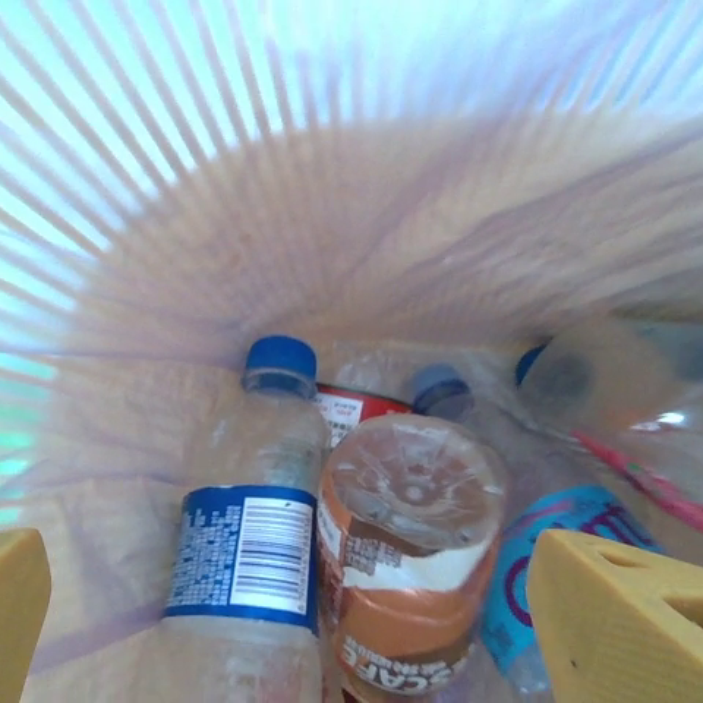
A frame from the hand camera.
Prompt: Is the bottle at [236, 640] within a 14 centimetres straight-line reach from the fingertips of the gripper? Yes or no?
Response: Yes

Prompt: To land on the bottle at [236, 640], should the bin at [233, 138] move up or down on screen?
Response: down

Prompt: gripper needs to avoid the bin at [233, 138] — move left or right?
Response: right

